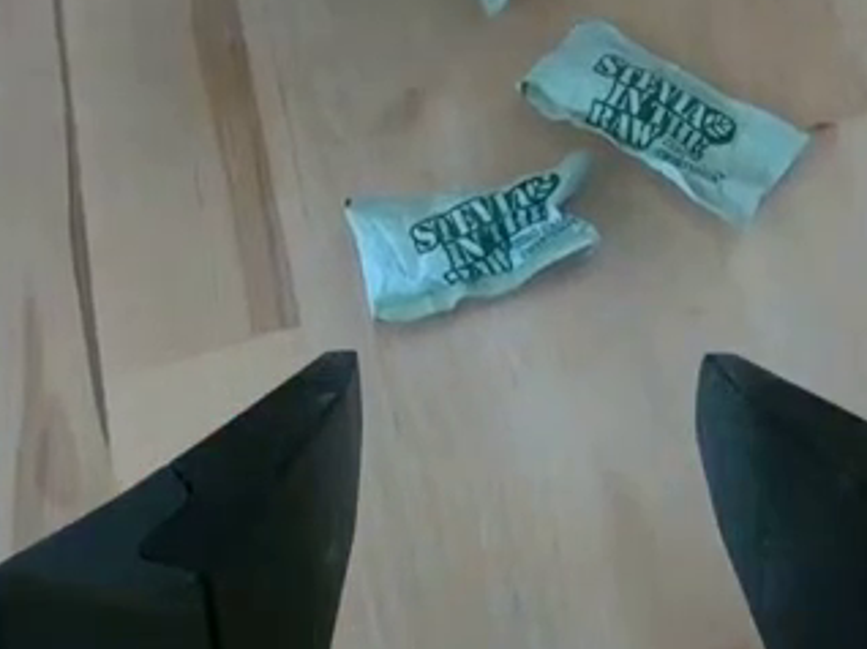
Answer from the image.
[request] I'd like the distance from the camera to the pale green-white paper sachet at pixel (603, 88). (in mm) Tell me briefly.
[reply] Depth: 186 millimetres.
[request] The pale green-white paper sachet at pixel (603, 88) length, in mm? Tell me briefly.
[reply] About 54 millimetres.
